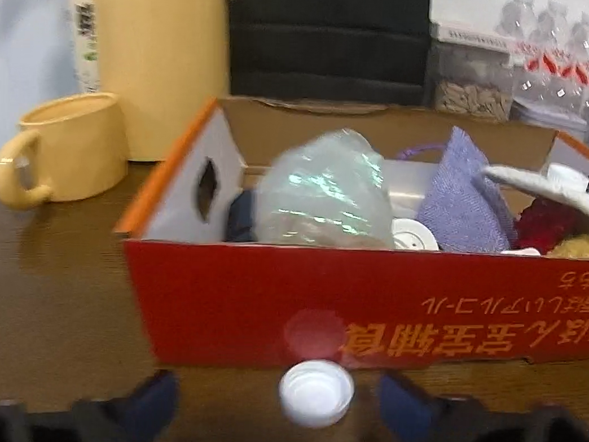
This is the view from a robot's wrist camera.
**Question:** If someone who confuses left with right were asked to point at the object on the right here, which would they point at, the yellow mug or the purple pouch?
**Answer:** the yellow mug

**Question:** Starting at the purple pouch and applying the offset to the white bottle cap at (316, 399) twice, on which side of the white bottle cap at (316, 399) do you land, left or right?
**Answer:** left

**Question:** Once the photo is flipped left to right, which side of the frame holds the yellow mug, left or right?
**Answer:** right

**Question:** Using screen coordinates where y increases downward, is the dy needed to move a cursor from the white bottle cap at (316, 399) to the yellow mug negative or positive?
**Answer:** negative

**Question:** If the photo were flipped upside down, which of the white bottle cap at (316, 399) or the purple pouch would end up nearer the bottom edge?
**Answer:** the purple pouch

